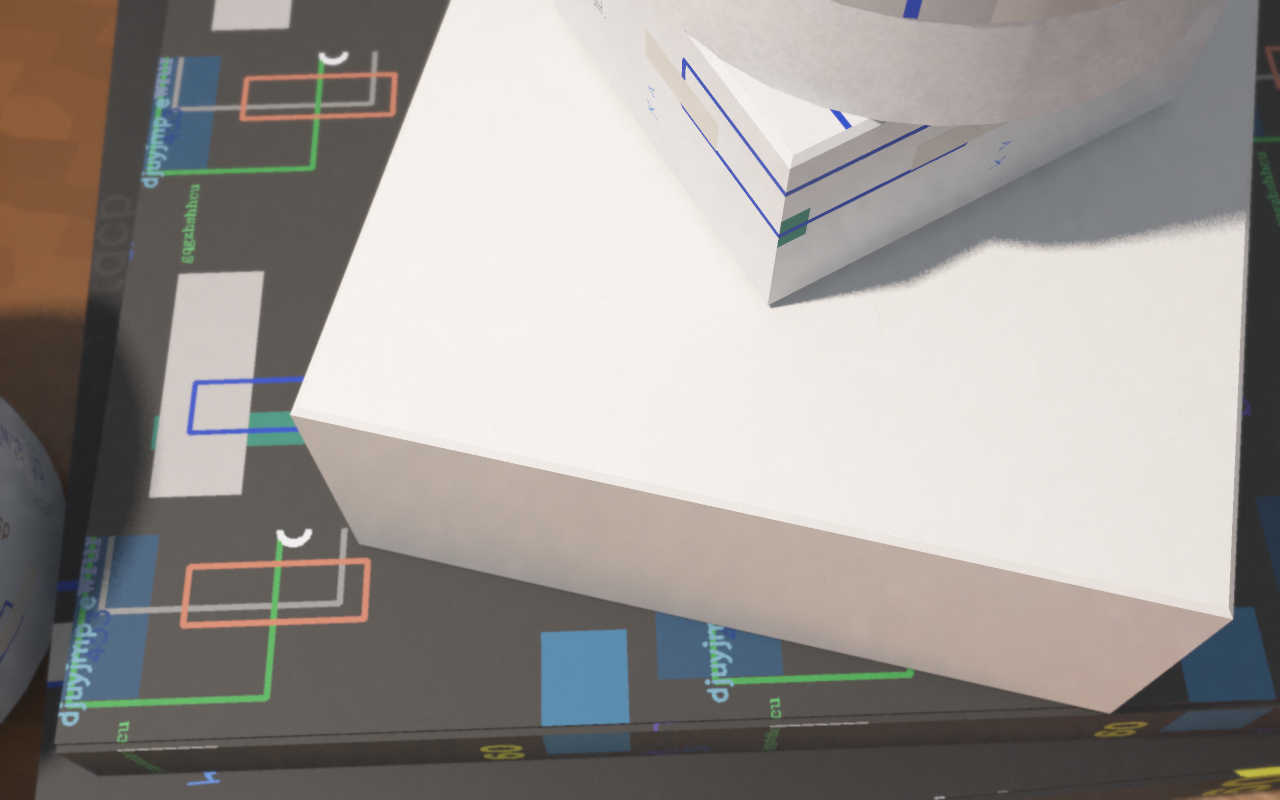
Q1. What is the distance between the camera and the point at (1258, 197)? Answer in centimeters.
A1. 22.0

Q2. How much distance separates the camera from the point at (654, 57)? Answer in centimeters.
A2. 15.5

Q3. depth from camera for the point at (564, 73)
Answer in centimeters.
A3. 17.6

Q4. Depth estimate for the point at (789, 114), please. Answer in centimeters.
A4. 13.7

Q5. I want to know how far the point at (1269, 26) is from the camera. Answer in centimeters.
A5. 23.6

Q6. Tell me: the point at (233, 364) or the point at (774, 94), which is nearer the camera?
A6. point at (774, 94)

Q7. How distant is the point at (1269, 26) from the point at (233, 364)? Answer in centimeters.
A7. 18.4

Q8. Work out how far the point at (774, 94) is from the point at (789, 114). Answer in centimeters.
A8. 0.3

